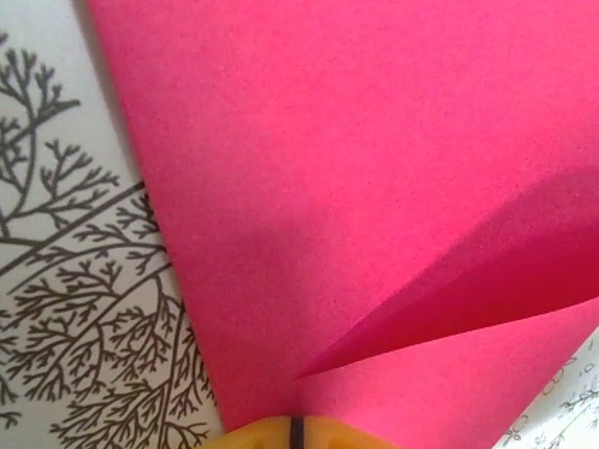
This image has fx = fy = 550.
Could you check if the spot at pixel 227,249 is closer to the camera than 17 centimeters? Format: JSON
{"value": true}
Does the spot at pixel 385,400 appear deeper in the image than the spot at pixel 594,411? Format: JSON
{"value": false}
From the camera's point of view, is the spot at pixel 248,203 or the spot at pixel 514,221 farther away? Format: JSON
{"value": "spot at pixel 514,221"}
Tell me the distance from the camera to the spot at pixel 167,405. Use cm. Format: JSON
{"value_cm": 7.7}
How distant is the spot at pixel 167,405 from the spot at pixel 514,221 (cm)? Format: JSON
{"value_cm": 7.2}
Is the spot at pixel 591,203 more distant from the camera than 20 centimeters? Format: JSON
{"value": false}
